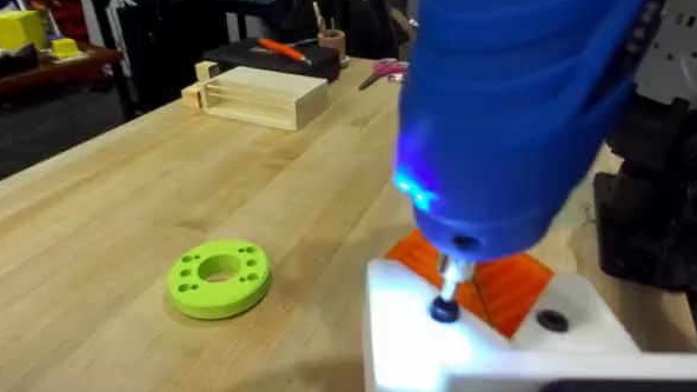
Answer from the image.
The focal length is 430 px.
Checking: how far is the point at column 575, row 168 from my camera right now? Reply in plain English.
Roughly 11.1 cm.
How far away from the viewer does the point at column 582, row 5 sit? Reply in plain English.
Roughly 8.8 cm.
Please tell me whether the point at column 106, row 31 or the point at column 559, row 145 is farther from the camera. Reply in plain English.
The more distant is the point at column 106, row 31.
the depth at the point at column 77, row 62? Reply in plain English.
135.4 cm from the camera.
What distance is the point at column 106, row 107 from the camera at? Reply in plain English.
Around 314.1 cm.
Between the point at column 545, row 179 and the point at column 582, row 5, how far is it? Reply in plain English.
Best guess: 4.1 cm.
Say whether the point at column 545, row 179 is located less than 6.9 cm from the camera that shot this.
no
